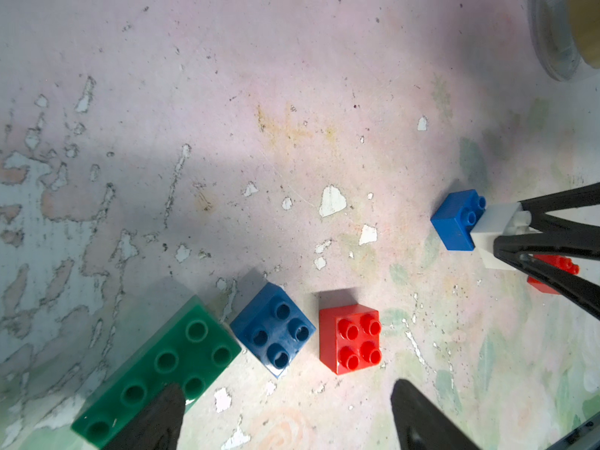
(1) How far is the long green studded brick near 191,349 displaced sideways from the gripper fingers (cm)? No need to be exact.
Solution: left: 4
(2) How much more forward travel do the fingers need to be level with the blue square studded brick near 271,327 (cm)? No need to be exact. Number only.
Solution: 3
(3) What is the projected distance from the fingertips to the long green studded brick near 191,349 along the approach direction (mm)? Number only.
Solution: 15
